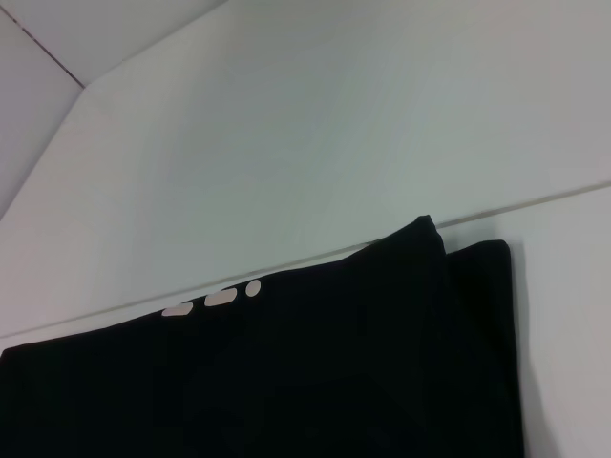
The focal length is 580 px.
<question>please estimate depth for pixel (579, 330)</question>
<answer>297 mm</answer>
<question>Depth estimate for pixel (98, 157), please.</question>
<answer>856 mm</answer>
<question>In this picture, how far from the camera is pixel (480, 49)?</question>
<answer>491 mm</answer>
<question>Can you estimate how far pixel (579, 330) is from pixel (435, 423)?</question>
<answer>87 mm</answer>
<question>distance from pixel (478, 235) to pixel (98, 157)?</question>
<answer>651 mm</answer>
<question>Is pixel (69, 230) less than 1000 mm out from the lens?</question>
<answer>yes</answer>
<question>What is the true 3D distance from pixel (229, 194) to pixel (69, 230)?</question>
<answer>290 mm</answer>
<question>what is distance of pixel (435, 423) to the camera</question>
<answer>299 mm</answer>
